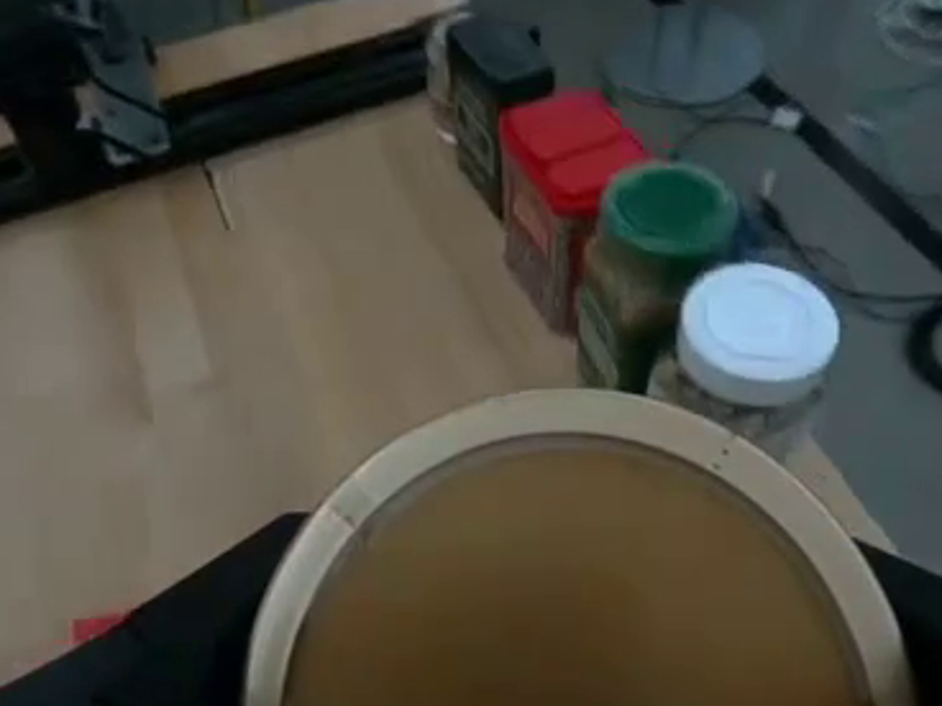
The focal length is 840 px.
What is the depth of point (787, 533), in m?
0.077
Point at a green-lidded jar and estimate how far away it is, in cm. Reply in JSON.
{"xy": [659, 241], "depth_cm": 26.7}
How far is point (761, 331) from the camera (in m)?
0.242
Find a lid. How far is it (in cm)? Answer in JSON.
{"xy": [756, 344], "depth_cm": 24.0}
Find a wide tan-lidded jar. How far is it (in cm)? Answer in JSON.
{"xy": [579, 663], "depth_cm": 7.6}
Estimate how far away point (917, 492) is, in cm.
132.3
